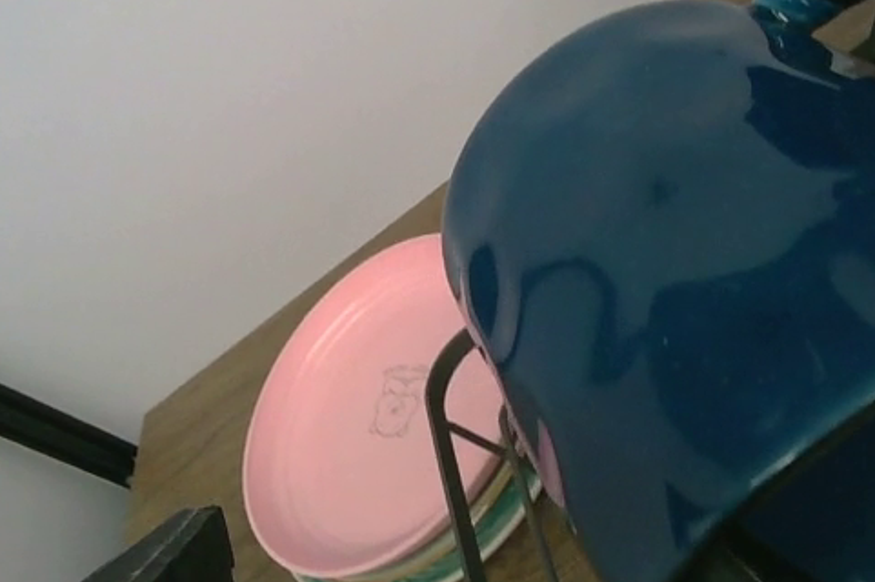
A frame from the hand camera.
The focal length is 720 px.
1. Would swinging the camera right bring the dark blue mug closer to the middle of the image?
Yes
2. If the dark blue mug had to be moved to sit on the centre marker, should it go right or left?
Left
